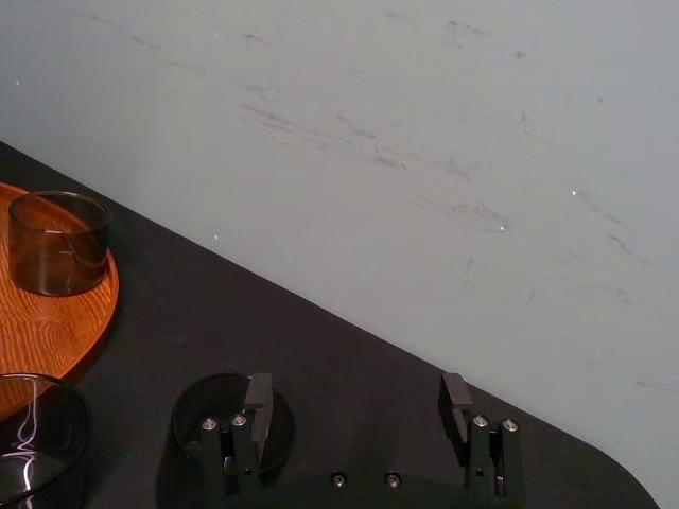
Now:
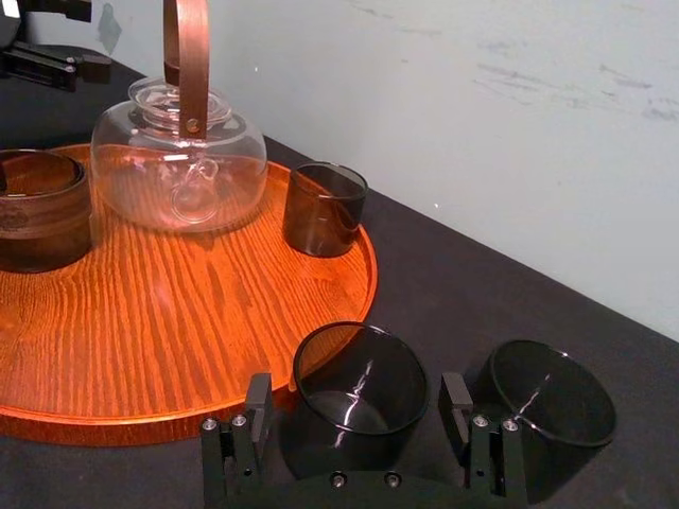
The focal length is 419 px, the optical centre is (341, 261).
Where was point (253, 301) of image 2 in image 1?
out of view
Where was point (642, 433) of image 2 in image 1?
[362, 447]
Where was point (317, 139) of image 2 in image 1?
[92, 165]
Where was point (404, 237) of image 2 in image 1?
[172, 270]
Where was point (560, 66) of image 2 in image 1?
[308, 112]
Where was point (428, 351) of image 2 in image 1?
[158, 392]
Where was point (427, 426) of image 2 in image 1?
[129, 476]
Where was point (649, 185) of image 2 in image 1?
[385, 221]
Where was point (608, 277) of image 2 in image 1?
[364, 303]
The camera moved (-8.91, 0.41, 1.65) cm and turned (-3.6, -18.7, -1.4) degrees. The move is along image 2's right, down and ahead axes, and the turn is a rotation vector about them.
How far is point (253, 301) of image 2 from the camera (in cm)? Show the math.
Match in image 1: out of view, so can't triangulate
Depth ≈ 29.7 cm
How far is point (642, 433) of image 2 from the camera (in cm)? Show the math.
Match in image 1: (362, 447)
Lens distortion: small
Corrected for the turn = (362, 447) rotated by (3.6, 18.7, 1.4) degrees = (499, 430)
Disparity in x = 499 - 642 = -143 px
Pixels from centre = 499 - 341 = 158 px
Depth = (focal length * move right - pixels from centre * move ahead) / disparity = (419 * (-8.91) - 158 * 1.65) / (-143) = (-3733.29 - 260.7) / (-143) = -3993.99 / (-143) = 27.9 cm
